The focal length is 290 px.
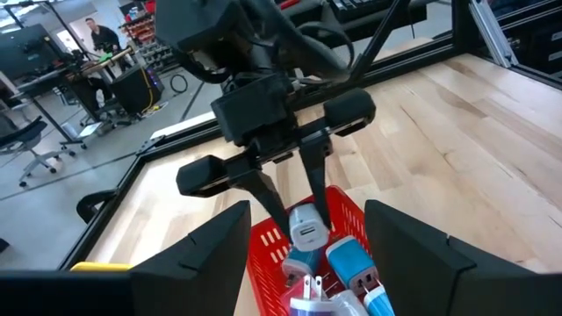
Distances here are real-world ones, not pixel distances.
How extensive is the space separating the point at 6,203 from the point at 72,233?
176.3cm

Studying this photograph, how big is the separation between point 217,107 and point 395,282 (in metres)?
0.165

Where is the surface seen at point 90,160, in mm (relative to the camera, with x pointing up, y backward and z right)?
(5, -3416, -2346)

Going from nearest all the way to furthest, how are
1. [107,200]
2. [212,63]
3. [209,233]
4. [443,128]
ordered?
[209,233] < [212,63] < [443,128] < [107,200]

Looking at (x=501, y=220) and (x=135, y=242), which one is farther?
(x=135, y=242)

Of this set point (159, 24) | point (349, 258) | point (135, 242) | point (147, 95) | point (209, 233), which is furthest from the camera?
point (147, 95)

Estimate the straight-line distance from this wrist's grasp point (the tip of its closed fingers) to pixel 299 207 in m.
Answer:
0.142

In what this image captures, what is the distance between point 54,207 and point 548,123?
137.64 inches

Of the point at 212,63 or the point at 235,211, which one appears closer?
the point at 235,211

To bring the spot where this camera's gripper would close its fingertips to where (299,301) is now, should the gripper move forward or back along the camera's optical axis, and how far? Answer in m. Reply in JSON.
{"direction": "forward", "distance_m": 0.097}

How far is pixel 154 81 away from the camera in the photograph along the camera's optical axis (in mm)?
4240

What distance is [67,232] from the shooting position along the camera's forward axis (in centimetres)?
227.5

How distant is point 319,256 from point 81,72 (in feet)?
14.471

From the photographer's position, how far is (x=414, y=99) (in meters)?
0.477

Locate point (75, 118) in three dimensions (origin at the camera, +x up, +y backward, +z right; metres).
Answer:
(0.577, -3.813, -2.824)

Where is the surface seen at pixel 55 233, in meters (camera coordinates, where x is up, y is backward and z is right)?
(-0.602, -2.309, -1.871)

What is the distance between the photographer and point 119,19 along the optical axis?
176.61 inches

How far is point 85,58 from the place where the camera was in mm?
3877

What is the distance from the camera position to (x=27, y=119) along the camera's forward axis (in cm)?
354.9

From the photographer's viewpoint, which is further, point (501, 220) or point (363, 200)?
point (363, 200)

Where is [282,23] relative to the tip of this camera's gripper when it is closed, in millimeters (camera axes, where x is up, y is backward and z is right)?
(110, -78, -11)

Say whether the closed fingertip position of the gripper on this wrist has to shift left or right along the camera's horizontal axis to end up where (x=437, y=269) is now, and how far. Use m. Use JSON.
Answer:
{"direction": "right", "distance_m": 0.025}

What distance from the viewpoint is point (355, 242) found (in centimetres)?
25.3

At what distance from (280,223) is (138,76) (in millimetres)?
4316

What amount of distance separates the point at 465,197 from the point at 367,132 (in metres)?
0.183

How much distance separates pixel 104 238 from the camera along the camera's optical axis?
1.510 ft

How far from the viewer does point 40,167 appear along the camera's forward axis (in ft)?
12.515
